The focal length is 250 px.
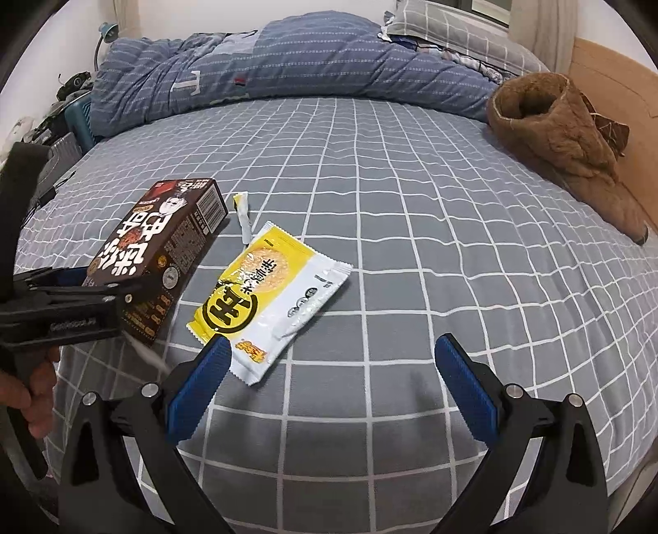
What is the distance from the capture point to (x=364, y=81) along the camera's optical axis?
566 mm

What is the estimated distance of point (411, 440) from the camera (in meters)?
0.118

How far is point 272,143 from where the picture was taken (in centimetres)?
38.6

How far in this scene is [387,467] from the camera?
0.106 metres

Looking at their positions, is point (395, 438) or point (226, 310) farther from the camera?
point (226, 310)

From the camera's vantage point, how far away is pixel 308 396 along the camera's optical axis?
0.138 metres

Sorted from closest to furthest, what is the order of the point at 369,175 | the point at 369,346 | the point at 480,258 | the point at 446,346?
1. the point at 446,346
2. the point at 369,346
3. the point at 480,258
4. the point at 369,175

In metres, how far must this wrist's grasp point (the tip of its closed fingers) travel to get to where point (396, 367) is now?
0.052

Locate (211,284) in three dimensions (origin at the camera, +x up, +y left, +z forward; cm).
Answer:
(-1.4, 10.1, 18.9)

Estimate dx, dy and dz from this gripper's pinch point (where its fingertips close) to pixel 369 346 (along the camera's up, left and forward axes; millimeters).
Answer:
(-15, -21, 31)

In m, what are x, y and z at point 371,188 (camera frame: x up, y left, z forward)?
(0.091, -0.041, 0.279)

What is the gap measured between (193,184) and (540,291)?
0.346m

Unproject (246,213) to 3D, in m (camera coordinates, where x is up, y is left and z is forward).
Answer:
(0.055, 0.090, 0.241)

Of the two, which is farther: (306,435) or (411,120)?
(411,120)

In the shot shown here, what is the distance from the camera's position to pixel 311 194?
0.272m

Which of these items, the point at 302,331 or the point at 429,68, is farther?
the point at 429,68

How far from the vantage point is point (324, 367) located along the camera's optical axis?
5.93 inches

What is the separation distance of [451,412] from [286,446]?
101mm

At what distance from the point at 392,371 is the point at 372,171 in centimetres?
25.3

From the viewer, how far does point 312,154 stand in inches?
13.81

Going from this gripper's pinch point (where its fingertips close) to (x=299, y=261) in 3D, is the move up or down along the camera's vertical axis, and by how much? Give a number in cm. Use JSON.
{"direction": "up", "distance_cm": 4.1}

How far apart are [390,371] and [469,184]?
28.9 cm

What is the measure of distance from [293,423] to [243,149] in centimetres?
40.2

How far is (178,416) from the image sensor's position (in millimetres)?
57

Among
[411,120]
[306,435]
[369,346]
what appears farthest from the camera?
[411,120]

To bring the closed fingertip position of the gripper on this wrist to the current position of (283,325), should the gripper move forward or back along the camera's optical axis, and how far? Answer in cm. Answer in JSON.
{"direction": "forward", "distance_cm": 3.2}

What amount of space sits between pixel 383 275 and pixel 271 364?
0.353 ft
